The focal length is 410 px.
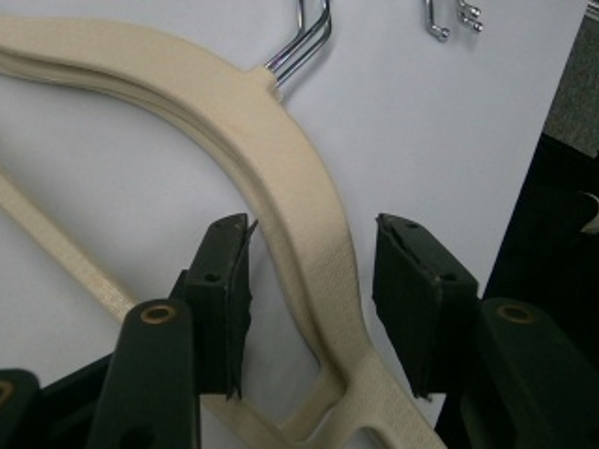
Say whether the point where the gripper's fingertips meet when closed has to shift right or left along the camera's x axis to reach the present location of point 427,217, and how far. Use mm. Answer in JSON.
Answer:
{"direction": "right", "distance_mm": 37}

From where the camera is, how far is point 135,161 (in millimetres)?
118

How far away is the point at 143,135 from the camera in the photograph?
12.1 cm

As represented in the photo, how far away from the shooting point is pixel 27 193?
4.41 inches

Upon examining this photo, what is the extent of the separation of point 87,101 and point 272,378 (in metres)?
0.099

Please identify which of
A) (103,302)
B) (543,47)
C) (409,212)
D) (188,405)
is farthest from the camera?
(543,47)

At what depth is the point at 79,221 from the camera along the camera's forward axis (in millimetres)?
112

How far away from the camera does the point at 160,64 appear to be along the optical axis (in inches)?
4.52

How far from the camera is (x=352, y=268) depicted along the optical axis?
0.319 ft

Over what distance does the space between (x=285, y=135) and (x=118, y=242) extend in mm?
56

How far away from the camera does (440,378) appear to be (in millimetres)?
75

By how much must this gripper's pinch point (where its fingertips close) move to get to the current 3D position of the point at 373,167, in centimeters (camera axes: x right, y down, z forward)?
(2.1, -2.5, 1.4)

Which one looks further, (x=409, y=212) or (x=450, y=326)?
(x=409, y=212)

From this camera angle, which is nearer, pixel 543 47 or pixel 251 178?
pixel 251 178

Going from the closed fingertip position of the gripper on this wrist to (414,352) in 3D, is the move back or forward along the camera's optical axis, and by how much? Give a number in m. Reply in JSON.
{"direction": "back", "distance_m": 0.035}

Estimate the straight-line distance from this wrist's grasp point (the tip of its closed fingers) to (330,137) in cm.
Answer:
3.8

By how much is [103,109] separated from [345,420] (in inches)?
4.43

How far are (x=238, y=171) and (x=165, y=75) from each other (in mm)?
34

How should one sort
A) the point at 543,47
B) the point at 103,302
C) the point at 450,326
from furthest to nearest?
the point at 543,47 > the point at 103,302 > the point at 450,326

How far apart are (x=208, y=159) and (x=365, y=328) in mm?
66

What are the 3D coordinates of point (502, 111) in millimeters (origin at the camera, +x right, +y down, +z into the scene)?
(67, -37, 138)

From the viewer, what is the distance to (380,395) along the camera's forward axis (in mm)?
103

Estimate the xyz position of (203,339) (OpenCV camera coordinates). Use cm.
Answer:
(-1.7, 2.0, 7.1)

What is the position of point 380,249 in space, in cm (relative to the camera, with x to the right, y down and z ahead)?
(1.8, 0.6, 9.3)

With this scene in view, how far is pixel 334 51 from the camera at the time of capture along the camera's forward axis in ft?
0.446

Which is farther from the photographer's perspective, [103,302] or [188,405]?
[103,302]

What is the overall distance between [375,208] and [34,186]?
0.101 m
